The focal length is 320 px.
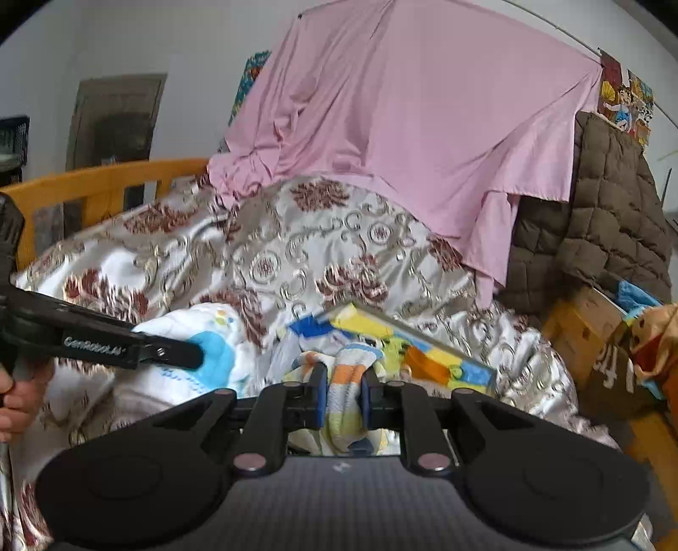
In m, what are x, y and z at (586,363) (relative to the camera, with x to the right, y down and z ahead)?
(0.506, 0.142, 0.497)

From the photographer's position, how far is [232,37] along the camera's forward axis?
40.29 inches

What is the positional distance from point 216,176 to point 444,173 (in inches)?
30.75

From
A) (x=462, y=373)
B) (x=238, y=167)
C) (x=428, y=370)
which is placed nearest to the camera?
(x=428, y=370)

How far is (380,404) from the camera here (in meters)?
0.096

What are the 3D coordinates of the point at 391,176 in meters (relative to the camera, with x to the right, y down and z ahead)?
(0.171, -0.416, 1.045)

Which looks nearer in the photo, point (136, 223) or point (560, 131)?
point (136, 223)

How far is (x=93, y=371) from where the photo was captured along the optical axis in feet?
0.946

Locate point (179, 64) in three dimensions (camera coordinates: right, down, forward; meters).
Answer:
(-0.821, -1.162, 1.100)

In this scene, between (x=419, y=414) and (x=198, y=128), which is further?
(x=198, y=128)

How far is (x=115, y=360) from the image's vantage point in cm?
13.9

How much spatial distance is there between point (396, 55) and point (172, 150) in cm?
112.9

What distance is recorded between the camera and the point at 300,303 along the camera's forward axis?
67.7 centimetres

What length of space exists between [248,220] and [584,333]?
2.783ft

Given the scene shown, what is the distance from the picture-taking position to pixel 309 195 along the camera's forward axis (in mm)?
824

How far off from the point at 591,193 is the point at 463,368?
1.842 ft

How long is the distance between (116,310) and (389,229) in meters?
0.643

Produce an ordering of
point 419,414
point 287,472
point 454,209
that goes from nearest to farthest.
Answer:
point 287,472, point 419,414, point 454,209

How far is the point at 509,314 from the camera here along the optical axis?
74.4 centimetres

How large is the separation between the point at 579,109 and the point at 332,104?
2.861 feet

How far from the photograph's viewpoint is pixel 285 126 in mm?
1099

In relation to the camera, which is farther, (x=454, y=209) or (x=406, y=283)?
(x=454, y=209)

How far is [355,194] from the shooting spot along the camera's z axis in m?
0.848
